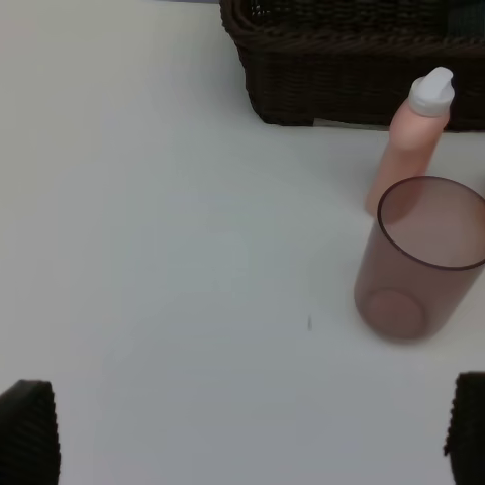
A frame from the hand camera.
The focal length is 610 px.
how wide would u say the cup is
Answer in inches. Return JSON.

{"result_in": 2.5}

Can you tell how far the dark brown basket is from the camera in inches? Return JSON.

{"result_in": 18.0}

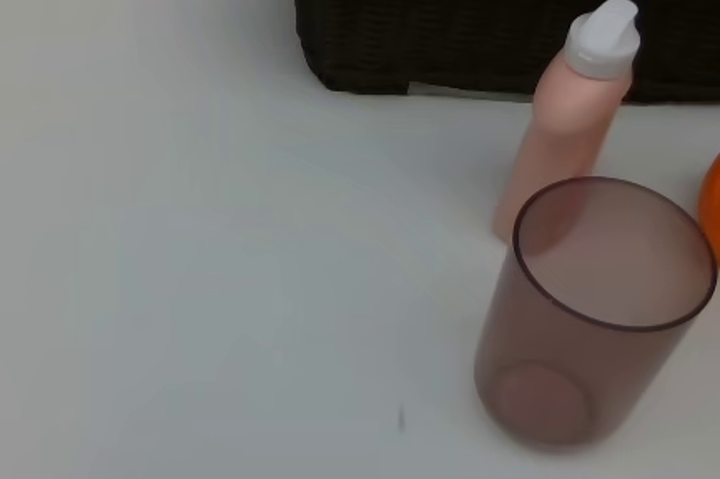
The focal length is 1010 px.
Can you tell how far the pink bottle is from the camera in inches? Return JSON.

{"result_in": 15.9}

